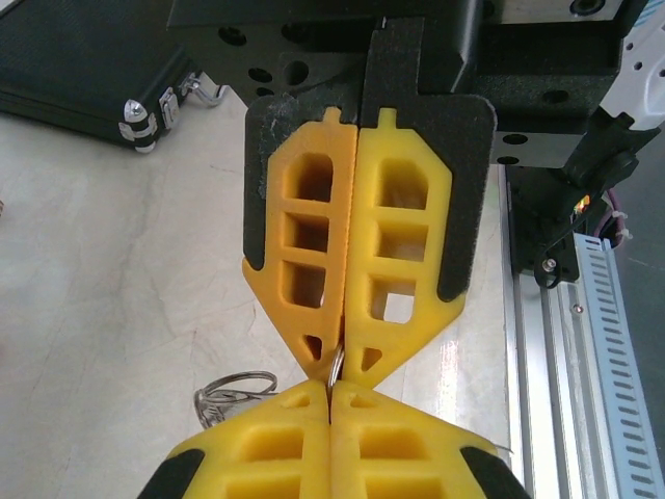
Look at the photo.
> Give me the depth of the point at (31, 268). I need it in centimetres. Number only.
36
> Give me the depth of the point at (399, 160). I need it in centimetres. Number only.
8
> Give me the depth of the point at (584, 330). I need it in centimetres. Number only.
40
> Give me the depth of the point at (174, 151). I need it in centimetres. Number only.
46
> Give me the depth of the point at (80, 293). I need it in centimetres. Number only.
36
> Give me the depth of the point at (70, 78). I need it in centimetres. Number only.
40
